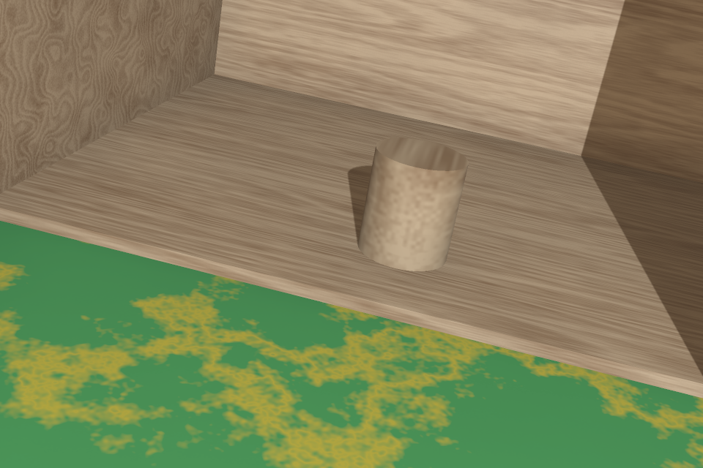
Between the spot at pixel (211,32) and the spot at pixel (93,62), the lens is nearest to the spot at pixel (93,62).
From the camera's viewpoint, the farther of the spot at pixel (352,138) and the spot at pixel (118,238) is the spot at pixel (352,138).
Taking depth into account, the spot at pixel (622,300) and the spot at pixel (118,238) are 8.8 inches apart.
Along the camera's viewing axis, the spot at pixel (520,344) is 14.2 inches out.
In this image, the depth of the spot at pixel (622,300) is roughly 16.1 inches.
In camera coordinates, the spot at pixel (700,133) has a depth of 23.4 inches.
